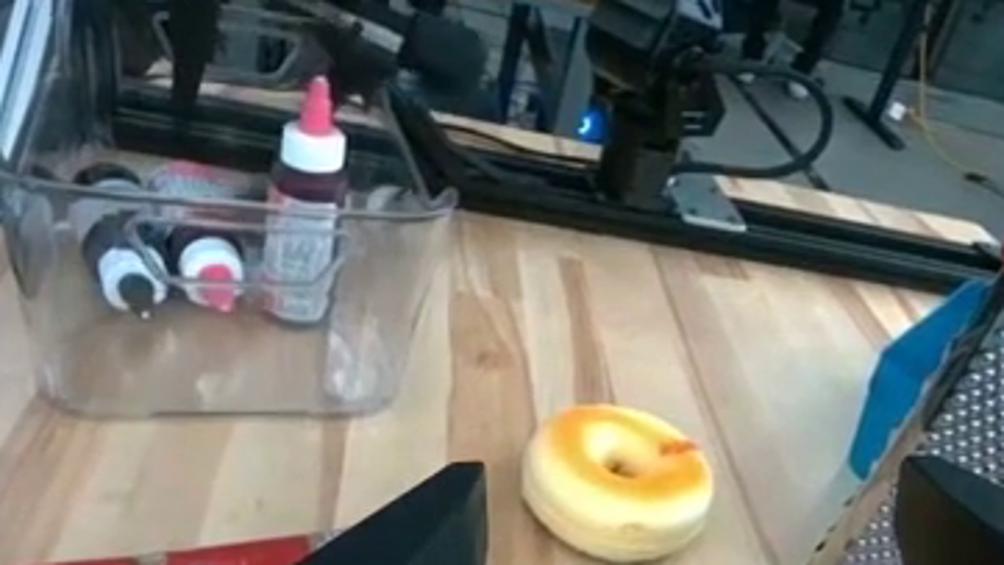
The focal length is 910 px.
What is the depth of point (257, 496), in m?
0.35
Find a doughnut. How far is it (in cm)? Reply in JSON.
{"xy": [618, 482], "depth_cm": 37.6}
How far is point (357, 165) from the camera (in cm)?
50.8
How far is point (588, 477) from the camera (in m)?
0.37
